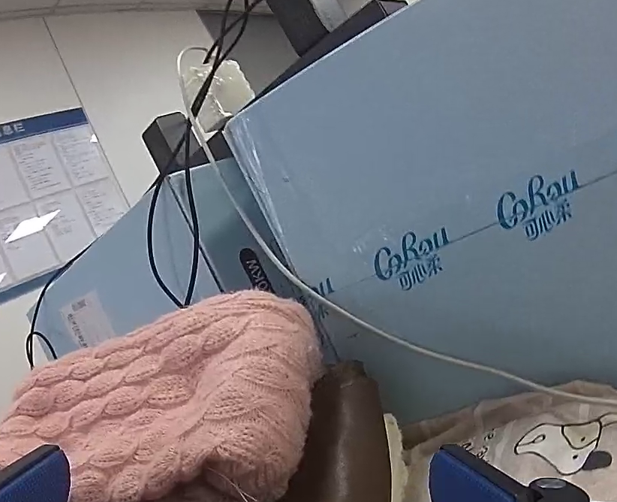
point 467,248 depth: 32.9 cm
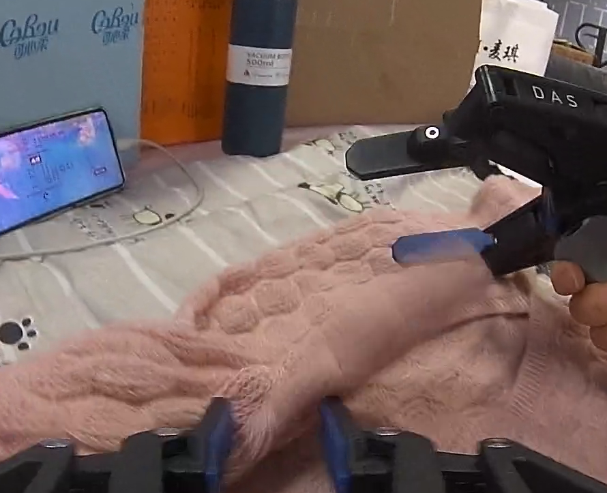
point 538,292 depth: 28.3 cm
